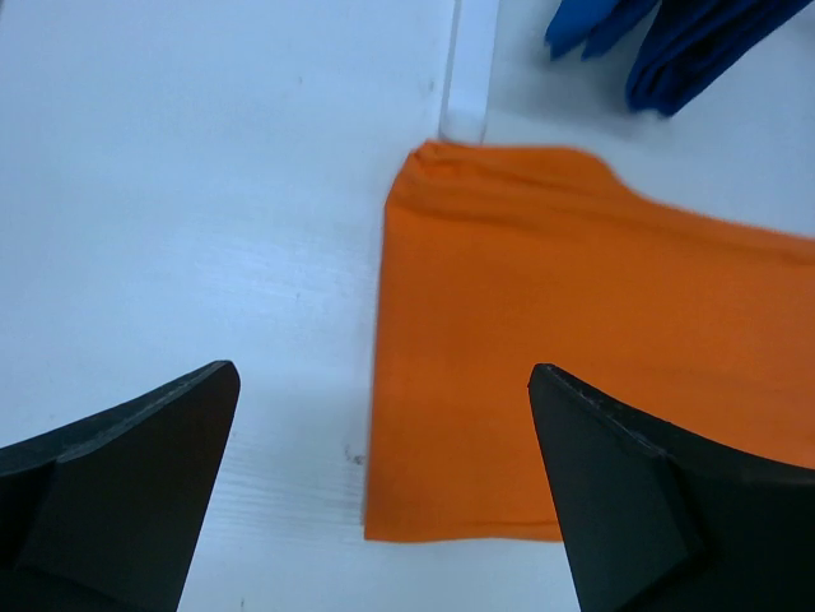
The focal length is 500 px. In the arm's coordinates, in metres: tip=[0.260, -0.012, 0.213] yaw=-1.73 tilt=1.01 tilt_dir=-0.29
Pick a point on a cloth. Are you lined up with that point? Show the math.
Cloth: at (525, 260)
Going straight down, the gripper lands at: (338, 370)
Gap right in the picture ≈ 0.129 m
Gap up in the picture ≈ 0.077 m
Picture right, in the arm's axes = (cos(yaw), sin(yaw)) = (cos(-1.73), sin(-1.73)) = (-0.159, -0.987)
Picture up, in the arm's axes = (-sin(yaw), cos(yaw)) = (0.987, -0.159)
Move = gap right × picture right + gap up × picture up = 0.129 × (-0.159, -0.987) + 0.077 × (0.987, -0.159) = (0.055, -0.140) m
Target = tip + move = (0.260, -0.012) + (0.055, -0.140) = (0.315, -0.152) m
Length of the move = √(0.055² + (-0.140)²) = 0.150 m
Lined up (within 0.02 m)? 0.150 ≥ 0.02, so no
